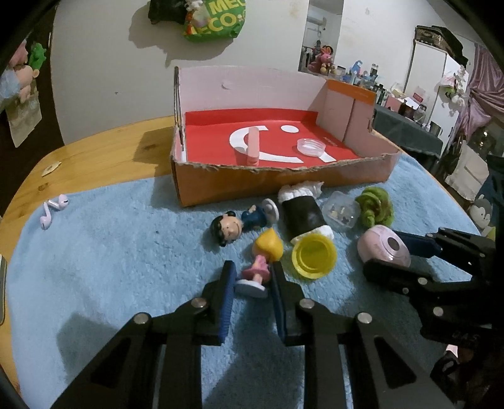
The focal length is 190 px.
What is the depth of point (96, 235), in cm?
13.0
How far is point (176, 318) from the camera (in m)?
0.067
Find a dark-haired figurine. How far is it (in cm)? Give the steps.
Location: (226, 227)
Edge pixels: (212, 235), (276, 205)
Apparent size = sqrt((276 - 212)**2 + (235 - 205)**2) = 71 px
True size ~ 5.3 cm
Depth = focal length * true size / apparent size = 190 * 5.3 / 71 = 14.2 cm
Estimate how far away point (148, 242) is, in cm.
13.4
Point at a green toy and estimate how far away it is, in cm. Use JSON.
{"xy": [377, 210], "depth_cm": 14.1}
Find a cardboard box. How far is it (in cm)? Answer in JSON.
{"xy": [343, 108], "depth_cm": 27.8}
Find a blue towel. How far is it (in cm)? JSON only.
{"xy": [123, 252], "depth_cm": 12.5}
